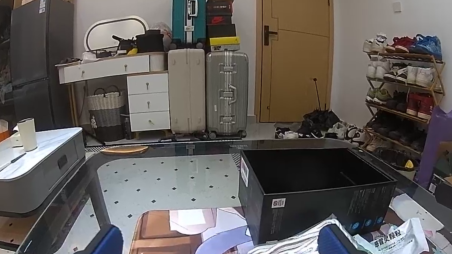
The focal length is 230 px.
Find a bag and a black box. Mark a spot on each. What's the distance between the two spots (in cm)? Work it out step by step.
Bag: at (225, 67), depth ≈ 174.7 cm
Black box: at (354, 187), depth ≈ 21.1 cm
Gap across the image ≈ 75.2 cm
Depth gap = 174.7 - 21.1 = 153.6 cm
Total distance = sqrt(gap across the image^2 + depth gap^2) = sqrt(75.2^2 + 153.6^2) = 171.0 cm
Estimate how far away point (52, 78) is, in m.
1.549
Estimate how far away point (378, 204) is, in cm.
22.6
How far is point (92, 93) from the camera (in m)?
2.061
